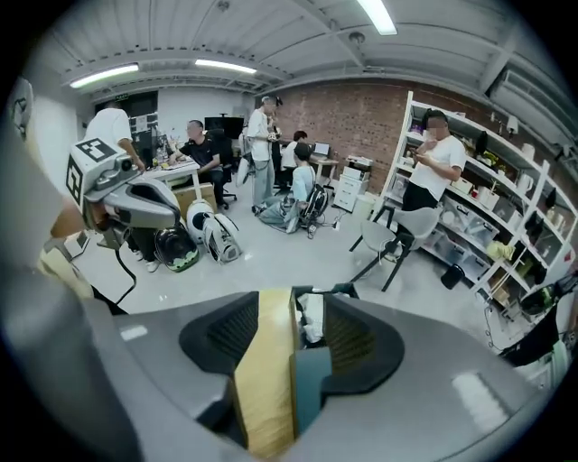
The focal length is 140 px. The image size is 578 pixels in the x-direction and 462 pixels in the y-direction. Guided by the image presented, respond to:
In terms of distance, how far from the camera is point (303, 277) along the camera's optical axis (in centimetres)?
116.6

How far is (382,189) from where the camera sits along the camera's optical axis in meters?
2.219

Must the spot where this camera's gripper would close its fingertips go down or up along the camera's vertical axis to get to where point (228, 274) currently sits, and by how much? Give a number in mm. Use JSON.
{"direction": "down", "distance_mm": 359}

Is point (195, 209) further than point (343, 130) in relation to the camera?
No

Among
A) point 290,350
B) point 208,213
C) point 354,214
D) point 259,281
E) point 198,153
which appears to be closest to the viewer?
point 290,350

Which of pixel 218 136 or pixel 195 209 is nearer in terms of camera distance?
pixel 195 209

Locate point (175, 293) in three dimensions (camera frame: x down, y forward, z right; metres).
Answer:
(0.534, 0.839, -0.927)

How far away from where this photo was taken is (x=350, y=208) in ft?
7.390

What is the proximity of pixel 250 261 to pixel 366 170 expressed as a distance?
2.313 metres

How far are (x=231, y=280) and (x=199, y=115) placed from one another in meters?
4.916

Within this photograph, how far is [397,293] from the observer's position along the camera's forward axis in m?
1.047

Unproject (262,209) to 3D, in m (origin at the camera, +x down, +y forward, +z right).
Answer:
(-0.252, 1.915, -0.410)

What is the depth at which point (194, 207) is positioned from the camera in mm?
1183

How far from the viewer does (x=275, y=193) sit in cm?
253.0

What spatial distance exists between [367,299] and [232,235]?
4.203ft

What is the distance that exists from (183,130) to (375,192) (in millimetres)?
5375

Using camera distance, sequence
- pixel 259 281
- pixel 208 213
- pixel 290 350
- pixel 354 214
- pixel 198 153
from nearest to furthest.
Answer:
pixel 290 350 < pixel 259 281 < pixel 208 213 < pixel 198 153 < pixel 354 214

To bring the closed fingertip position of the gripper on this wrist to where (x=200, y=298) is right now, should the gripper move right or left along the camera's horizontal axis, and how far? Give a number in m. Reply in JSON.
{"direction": "left", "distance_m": 0.686}

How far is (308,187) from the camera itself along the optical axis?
4.407ft

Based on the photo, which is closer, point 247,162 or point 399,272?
point 399,272

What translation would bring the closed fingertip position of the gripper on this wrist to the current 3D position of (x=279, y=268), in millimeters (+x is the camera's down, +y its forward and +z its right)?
(325, 1115, -99)

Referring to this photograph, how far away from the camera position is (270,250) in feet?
4.575

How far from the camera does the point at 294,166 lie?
2.202 meters

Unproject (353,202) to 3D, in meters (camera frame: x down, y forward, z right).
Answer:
(-0.421, 2.176, 1.058)

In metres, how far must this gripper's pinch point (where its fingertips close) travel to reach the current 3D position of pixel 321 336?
0.152

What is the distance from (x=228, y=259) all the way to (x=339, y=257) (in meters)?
1.115

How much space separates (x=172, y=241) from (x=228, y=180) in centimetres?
127.5
